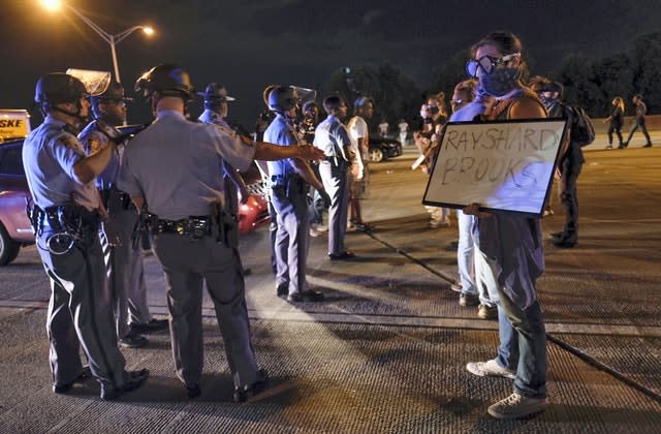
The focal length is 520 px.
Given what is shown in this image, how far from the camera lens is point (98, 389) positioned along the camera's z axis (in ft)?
11.6

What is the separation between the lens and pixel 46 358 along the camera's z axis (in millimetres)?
4098

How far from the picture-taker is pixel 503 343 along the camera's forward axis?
3.33 meters

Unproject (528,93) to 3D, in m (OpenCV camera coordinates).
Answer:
(1.07, -0.67, 2.78)

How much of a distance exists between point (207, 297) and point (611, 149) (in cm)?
1784

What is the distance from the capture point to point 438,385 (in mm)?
3299

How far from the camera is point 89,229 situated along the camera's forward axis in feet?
10.9

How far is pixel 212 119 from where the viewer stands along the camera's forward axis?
5285 mm

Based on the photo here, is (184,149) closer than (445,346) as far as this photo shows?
Yes

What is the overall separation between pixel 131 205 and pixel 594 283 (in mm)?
4334

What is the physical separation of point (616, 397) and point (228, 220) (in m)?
2.53

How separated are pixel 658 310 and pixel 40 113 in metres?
4.93

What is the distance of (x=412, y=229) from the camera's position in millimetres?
7988

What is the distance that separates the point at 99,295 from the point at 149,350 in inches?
38.4

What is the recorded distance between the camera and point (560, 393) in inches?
123

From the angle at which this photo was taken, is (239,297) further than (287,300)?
No

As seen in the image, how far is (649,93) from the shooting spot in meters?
41.2

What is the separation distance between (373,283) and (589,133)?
2.80 m

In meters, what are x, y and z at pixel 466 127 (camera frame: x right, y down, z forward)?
(0.76, -0.50, 2.88)

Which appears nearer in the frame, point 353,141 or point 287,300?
point 287,300

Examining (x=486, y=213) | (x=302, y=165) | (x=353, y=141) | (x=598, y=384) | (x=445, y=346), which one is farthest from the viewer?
(x=353, y=141)

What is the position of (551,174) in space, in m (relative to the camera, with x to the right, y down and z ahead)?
(1.06, -0.21, 2.47)

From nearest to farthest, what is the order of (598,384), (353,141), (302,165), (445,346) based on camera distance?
1. (598,384)
2. (445,346)
3. (302,165)
4. (353,141)
